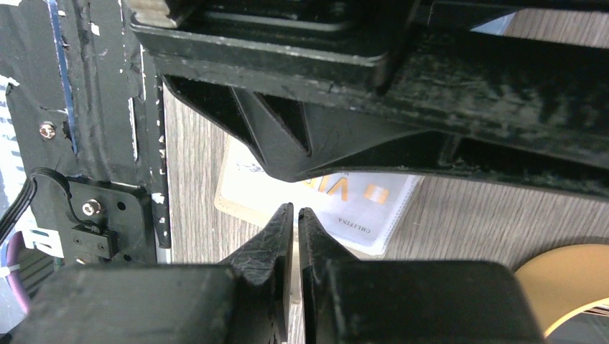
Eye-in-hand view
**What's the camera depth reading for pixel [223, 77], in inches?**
2.3 in.

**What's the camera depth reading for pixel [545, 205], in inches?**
6.0 in.

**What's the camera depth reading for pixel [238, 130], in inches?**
3.9 in.

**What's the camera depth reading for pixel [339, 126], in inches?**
3.3 in.

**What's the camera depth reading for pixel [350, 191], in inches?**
6.7 in.

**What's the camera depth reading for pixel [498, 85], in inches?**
1.8 in.

